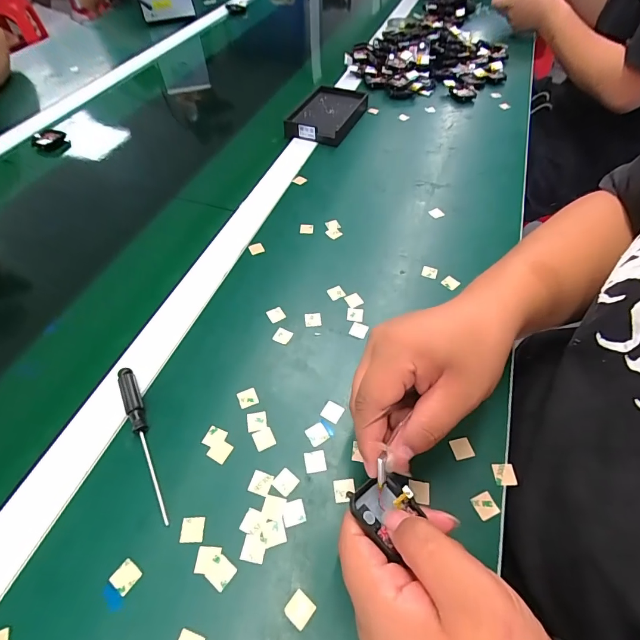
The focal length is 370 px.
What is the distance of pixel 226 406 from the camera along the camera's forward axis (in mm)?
318

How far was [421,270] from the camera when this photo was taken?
41.3 cm

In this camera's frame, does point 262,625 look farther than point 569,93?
No

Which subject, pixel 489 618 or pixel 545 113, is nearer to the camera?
pixel 489 618

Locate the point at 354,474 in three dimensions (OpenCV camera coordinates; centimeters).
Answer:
(2.6, 11.8, 28.7)

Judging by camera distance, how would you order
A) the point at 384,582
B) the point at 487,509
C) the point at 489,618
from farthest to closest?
the point at 487,509
the point at 384,582
the point at 489,618

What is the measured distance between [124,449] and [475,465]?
0.274 m

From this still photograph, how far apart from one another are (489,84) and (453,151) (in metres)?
0.255

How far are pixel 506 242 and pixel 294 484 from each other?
0.348m

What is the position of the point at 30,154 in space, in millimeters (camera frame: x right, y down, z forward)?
(-448, -257, 579)

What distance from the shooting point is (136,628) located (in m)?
0.231

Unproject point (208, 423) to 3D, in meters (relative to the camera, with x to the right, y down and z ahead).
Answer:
(-0.092, 0.085, 0.308)

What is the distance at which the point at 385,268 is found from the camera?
0.415 metres

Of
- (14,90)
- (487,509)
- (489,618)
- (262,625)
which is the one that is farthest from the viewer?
(14,90)

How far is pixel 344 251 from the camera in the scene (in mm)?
432

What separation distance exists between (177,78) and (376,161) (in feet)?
2.580

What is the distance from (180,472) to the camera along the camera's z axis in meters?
0.285

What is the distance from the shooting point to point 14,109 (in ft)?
2.768

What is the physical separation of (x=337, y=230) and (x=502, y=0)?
749 mm

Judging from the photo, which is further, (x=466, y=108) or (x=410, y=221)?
(x=466, y=108)

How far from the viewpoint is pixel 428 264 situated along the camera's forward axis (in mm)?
418

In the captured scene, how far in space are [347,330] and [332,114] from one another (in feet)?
1.348

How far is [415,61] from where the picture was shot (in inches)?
27.39
